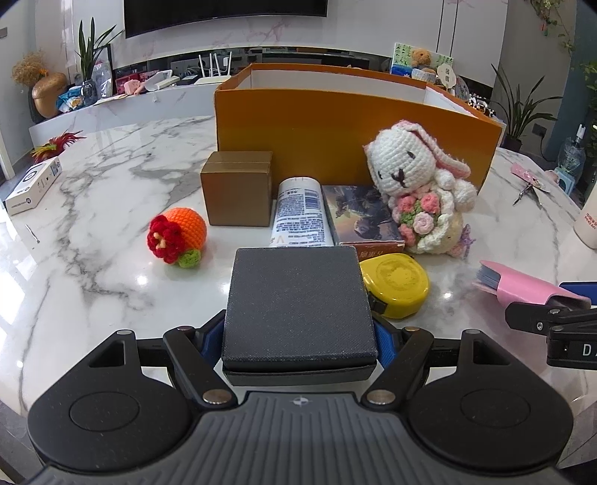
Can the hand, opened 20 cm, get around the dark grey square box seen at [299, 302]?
Yes.
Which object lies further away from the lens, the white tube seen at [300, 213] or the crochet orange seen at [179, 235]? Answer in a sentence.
Checking the white tube seen at [300, 213] against the crochet orange seen at [179, 235], the farther from the camera turns out to be the white tube.
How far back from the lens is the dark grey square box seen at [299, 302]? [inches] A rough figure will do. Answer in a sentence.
Looking through the camera, the dark grey square box seen at [299, 302] is about 5 in away.
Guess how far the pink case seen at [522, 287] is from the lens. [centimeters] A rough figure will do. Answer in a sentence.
The pink case seen at [522, 287] lies at roughly 15 cm from the camera.
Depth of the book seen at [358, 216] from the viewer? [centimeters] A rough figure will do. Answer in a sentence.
The camera is separated from the book seen at [358, 216] by 24 cm.
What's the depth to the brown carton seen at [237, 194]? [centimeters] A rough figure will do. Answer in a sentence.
From the viewpoint of this photo, the brown carton seen at [237, 194] is 23 cm away.
